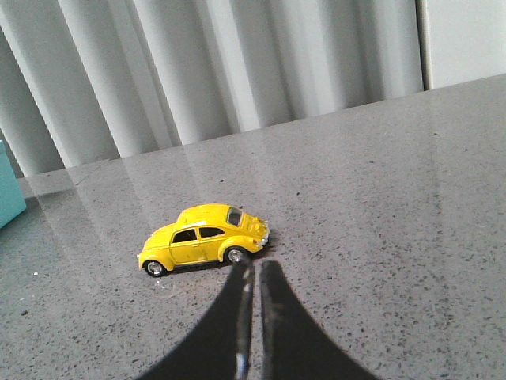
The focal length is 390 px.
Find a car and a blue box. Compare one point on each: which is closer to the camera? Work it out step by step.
Car: at (215, 231), depth ≈ 29.4 cm
Blue box: at (13, 203), depth ≈ 53.6 cm
Compare the depths: 29.4 < 53.6
Closer to the camera: car
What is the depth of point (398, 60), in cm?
59.5
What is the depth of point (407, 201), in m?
0.320
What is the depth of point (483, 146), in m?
0.375
